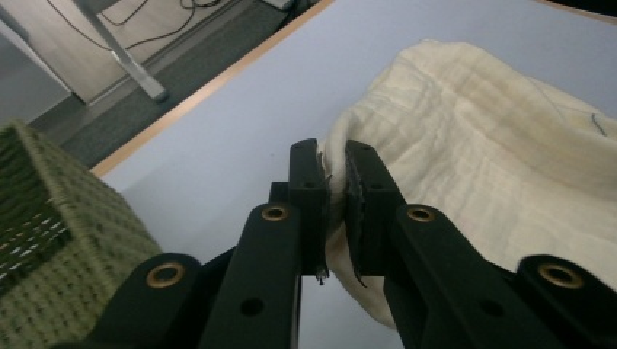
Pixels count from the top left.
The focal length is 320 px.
Range to the basket at pixel (58, 240)?
Answer: about 30.6cm
Estimate depth: the spot at pixel (358, 51).
Answer: about 37.8cm
Which is further into the scene, the spot at pixel (268, 218) or the spot at pixel (383, 25)?
Answer: the spot at pixel (383, 25)
Based on this photo, what's the distance between the spot at pixel (90, 149) and the basket at pixel (58, 240)?
Answer: about 118.3cm
